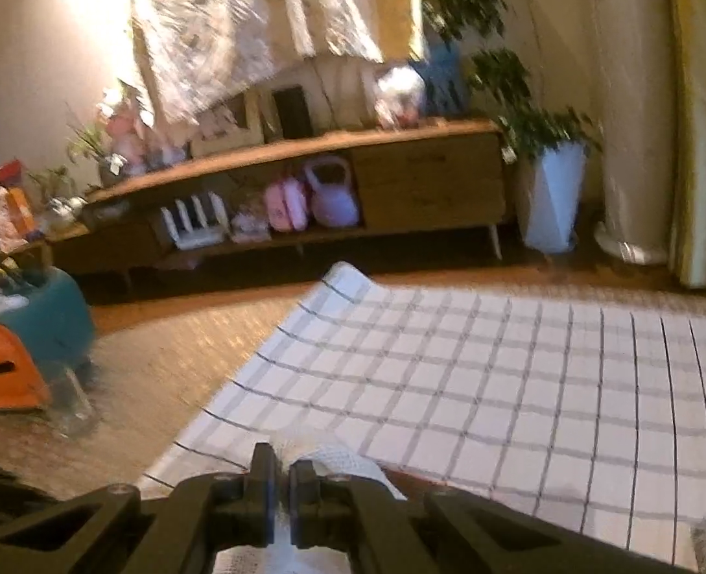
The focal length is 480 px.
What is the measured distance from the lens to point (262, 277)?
186.4 centimetres

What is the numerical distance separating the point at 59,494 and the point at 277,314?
34.8cm

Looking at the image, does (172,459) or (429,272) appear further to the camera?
(429,272)

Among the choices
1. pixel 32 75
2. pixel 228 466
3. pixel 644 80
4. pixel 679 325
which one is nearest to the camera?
pixel 228 466

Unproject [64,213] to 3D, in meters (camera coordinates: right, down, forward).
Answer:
(-1.324, -0.381, 1.952)

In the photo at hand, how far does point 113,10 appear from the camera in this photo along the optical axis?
1.635m

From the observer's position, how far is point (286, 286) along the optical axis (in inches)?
69.96

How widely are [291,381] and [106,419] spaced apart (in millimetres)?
219

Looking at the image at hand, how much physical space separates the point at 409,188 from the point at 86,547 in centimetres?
161.0

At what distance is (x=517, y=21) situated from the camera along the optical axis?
144.2cm

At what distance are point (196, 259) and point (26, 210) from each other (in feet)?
3.294

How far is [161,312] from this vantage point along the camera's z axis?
1.769 m

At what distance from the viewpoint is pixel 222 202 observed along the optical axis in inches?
73.25

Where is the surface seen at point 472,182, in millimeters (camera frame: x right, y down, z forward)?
(404, -352, 1565)

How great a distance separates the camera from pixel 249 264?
6.501 feet

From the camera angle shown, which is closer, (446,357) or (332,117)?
(446,357)

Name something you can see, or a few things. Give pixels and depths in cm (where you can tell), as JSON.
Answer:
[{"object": "checkered sheet", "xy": [520, 380], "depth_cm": 43.2}, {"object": "wooden sideboard", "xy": [423, 185], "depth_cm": 159.5}, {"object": "white cloth", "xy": [332, 461]}]

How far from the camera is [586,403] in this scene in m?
0.389
